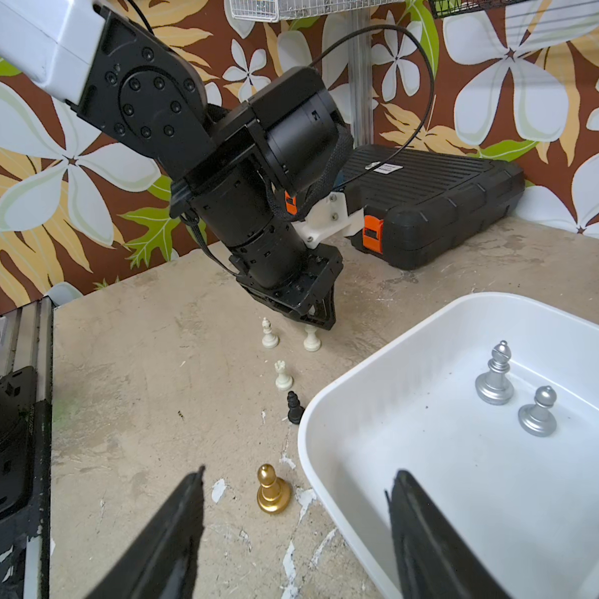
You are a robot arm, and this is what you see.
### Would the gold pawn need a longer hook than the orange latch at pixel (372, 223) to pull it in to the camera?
no

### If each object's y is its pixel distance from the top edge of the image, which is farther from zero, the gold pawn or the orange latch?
the gold pawn

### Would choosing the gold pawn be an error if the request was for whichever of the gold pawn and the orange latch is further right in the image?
yes

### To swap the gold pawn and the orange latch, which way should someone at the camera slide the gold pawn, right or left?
right

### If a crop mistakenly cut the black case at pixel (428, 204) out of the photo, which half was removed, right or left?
right

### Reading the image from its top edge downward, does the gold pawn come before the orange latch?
no

